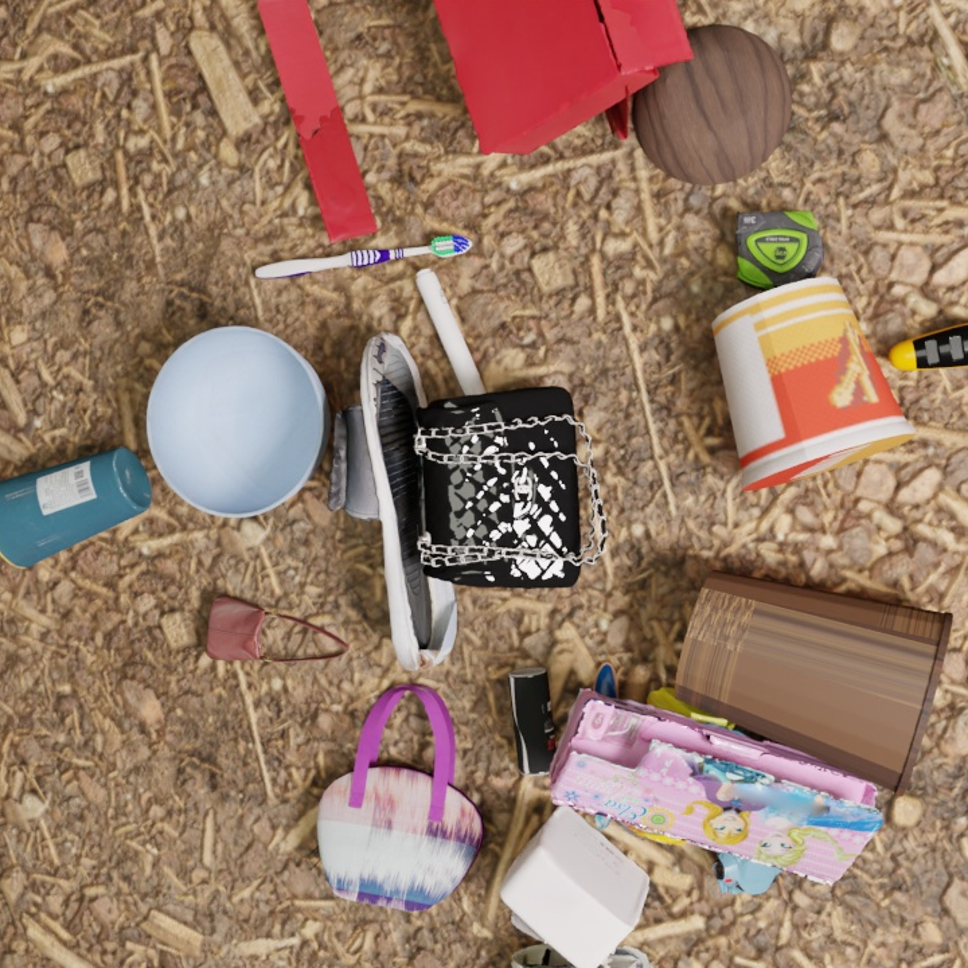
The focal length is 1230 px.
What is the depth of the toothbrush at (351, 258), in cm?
99.8
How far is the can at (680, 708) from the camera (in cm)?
93.7
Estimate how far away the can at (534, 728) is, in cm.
97.9
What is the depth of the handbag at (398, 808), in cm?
99.9
